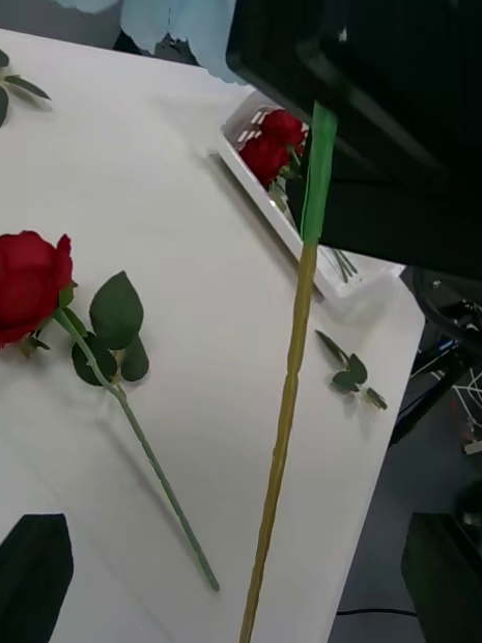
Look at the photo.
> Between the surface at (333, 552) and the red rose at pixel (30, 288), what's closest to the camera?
red rose at pixel (30, 288)
